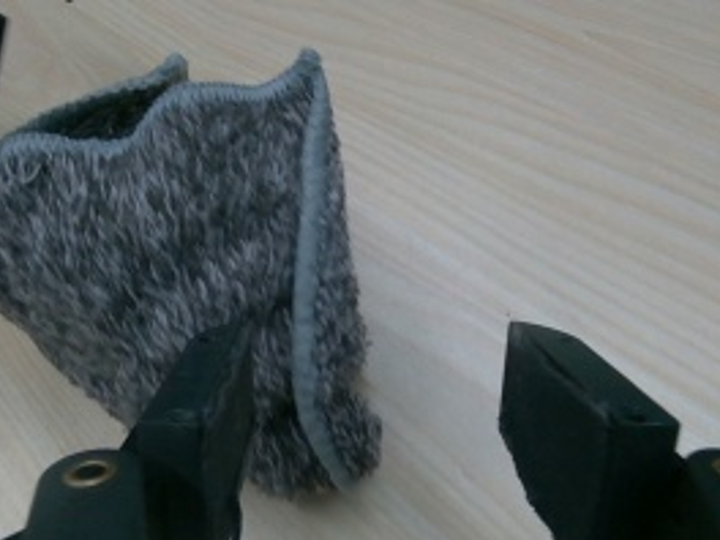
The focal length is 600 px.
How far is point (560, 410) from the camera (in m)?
0.082
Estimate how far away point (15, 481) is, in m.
0.188
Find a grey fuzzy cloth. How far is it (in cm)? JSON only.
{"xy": [143, 219], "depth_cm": 13.4}
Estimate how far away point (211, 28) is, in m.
0.312
